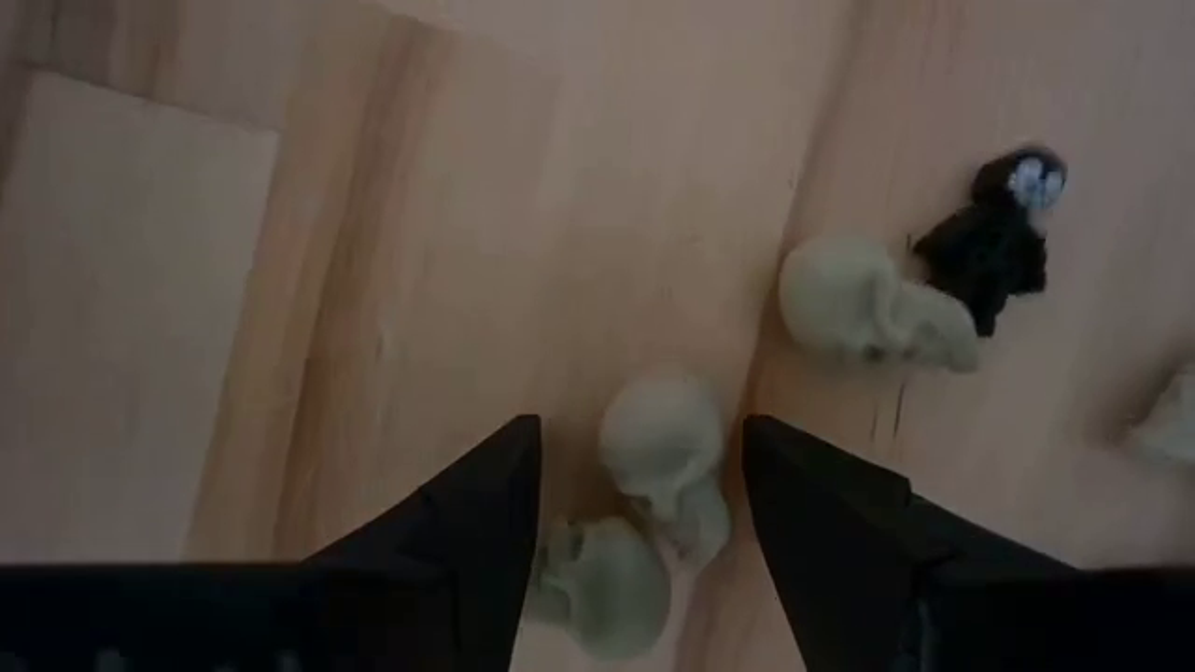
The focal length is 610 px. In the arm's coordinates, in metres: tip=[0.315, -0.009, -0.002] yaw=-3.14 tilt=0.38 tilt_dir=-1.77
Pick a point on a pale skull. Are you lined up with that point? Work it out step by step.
Pale skull: pixel (665, 445)
Going straight down, the gripper lands at: (658, 446)
Offset right in the image ≈ -0.001 m
Offset up in the image ≈ 0.001 m
Image right, in the arm's axes = (cos(yaw), sin(yaw)) = (cos(-3.14), sin(-3.14)) = (-1.000, -0.002)
Image up, in the arm's axes = (-sin(yaw), cos(yaw)) = (0.002, -1.000)
Move = offset right · image right + offset up · image up = -0.001 · (-1.000, -0.002) + 0.001 · (0.002, -1.000) = (0.001, -0.001) m
New position = tip + move = (0.315, -0.009) + (0.001, -0.001) = (0.316, -0.010) m
Length of the move = √(0.001² + (-0.001)²) = 0.001 m
Lined up (within 0.02 m)? 0.001 < 0.02, so yes
